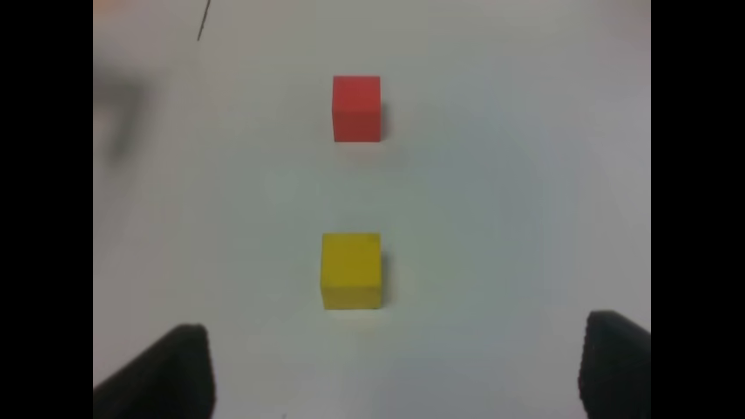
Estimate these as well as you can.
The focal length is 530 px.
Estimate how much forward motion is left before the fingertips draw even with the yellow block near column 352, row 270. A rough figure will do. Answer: approx. 21 cm
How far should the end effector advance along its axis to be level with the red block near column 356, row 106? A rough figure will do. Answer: approx. 33 cm
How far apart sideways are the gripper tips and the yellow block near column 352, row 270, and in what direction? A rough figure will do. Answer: left: 1 cm
